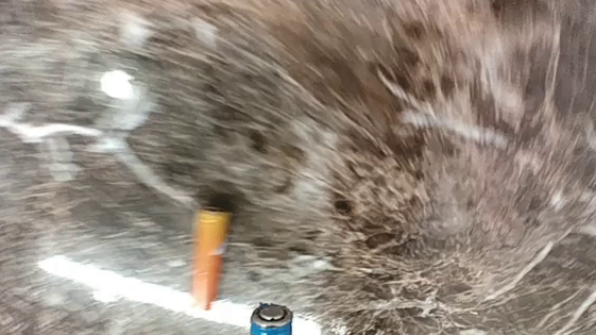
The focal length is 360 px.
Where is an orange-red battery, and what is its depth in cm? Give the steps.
Location: (211, 224)
Endpoints: (195, 256), (222, 261)
Size in the image = sqrt((222 - 195)^2 + (261 - 256)^2) = 27 px
True size: about 1.1 cm
Distance from the camera = focal length * true size / size in the image = 360 * 1.1 / 27 = 14.7 cm
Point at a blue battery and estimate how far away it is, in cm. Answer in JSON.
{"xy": [271, 320], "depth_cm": 8.2}
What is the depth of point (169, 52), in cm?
13.3
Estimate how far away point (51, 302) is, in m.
0.165
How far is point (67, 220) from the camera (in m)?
0.154
